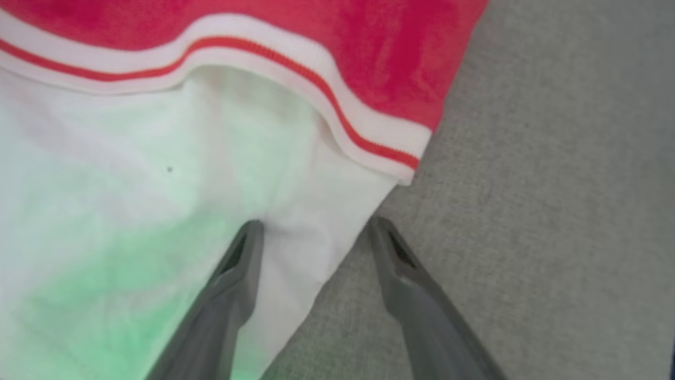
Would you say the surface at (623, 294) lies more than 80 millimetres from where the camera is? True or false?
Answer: True.
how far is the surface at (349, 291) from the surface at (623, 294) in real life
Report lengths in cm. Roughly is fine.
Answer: About 9 centimetres, straight-line.
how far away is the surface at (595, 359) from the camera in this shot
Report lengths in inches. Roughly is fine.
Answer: It's about 4 inches away.
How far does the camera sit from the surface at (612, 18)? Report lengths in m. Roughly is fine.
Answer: Looks like 0.12 metres.
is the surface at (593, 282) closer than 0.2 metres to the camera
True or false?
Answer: True.
